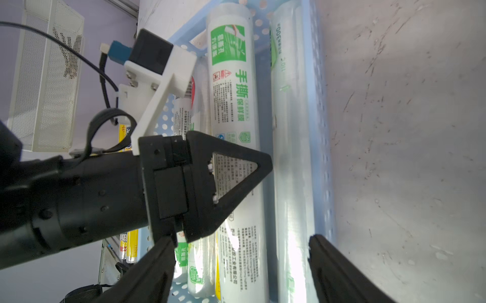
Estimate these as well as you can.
Looking at this frame, how far are the fingertips from the white roll seen at (242, 245)? Reply in plain English.
Answer:
0.071 meters in a straight line.
